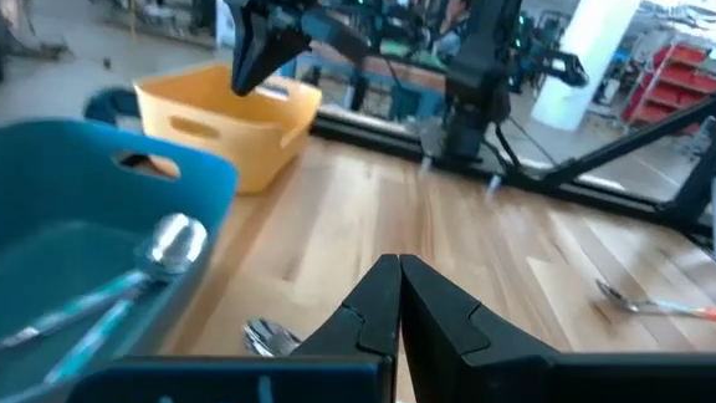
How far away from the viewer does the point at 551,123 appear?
16.447 feet

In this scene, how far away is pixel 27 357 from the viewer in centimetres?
19.7

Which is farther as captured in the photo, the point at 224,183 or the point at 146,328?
the point at 224,183

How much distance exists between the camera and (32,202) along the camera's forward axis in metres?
0.267

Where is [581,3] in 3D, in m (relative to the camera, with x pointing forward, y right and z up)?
(4.300, 2.417, 2.149)

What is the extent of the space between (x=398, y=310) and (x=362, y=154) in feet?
1.675

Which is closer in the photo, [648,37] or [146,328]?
[146,328]

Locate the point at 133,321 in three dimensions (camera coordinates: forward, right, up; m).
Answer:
(0.228, -0.127, -0.068)

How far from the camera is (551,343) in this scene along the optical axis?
0.309m

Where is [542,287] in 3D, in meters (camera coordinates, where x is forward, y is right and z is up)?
(0.378, 0.175, -0.082)

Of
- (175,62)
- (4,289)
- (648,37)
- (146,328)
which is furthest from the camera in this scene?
(648,37)

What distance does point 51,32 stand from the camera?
3.635 meters

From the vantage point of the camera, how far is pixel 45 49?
10.406ft

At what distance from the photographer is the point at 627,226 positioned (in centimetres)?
58.2

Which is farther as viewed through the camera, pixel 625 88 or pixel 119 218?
pixel 625 88

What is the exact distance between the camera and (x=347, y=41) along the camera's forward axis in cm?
31.2

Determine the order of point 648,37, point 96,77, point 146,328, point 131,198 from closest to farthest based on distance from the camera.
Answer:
point 146,328
point 131,198
point 96,77
point 648,37

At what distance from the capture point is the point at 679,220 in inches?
23.95

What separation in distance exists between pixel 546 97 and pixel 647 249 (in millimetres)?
4981

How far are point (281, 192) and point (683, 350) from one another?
0.401 meters

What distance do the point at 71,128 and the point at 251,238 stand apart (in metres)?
0.147

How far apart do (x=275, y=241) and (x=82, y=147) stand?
153 mm

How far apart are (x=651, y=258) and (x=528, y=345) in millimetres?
565
